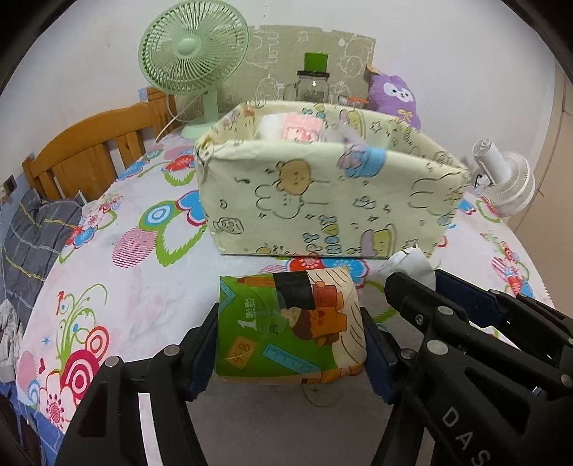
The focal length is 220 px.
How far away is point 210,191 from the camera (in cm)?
12.7

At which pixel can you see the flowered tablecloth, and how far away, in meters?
(107,258), 0.174 meters

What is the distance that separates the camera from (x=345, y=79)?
0.463m

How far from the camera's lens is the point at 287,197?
13.3 cm

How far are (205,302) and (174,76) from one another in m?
0.406

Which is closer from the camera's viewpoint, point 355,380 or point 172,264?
point 355,380

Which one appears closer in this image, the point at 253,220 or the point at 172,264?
the point at 253,220

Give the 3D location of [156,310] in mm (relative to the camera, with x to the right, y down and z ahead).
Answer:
(-102, 46, 144)

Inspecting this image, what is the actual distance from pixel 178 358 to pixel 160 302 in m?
0.101

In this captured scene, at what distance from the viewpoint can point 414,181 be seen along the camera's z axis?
0.396 ft

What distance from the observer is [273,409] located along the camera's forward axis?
0.104 m

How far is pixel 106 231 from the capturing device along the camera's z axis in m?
0.202

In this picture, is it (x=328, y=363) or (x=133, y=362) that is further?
(x=328, y=363)

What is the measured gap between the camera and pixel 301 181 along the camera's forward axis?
0.124 m

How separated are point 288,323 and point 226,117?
0.552 feet

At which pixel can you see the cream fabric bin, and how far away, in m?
(322,200), 0.134 m

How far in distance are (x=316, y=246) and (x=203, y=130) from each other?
1.338 feet

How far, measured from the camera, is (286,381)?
8.6 cm

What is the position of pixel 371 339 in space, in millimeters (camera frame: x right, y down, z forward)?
(36, 39, 86)
